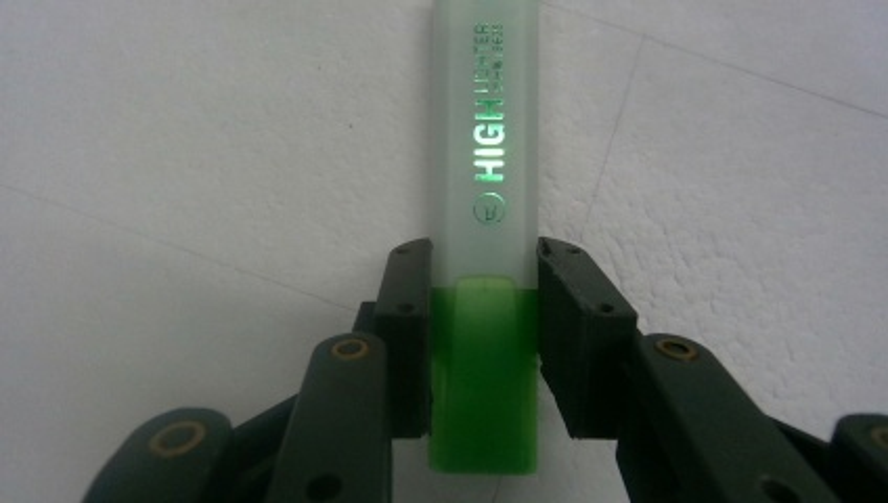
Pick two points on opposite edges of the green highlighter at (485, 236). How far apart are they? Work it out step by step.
Real size ~ 1.9 cm
Edge pixels: (434, 236), (536, 237)
Size in the image = sqrt((536 - 434)**2 + (237 - 236)**2) = 102 px
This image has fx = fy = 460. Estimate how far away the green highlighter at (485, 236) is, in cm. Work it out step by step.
Depth = focal length * real size / size in the image = 460 * 1.9 / 102 = 8.6 cm
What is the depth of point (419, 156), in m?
0.12
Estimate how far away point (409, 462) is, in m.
0.09
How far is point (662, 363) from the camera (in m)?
0.06
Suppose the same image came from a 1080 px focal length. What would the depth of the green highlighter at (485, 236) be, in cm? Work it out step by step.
Depth = focal length * real size / size in the image = 1080 * 1.9 / 102 = 20.1 cm
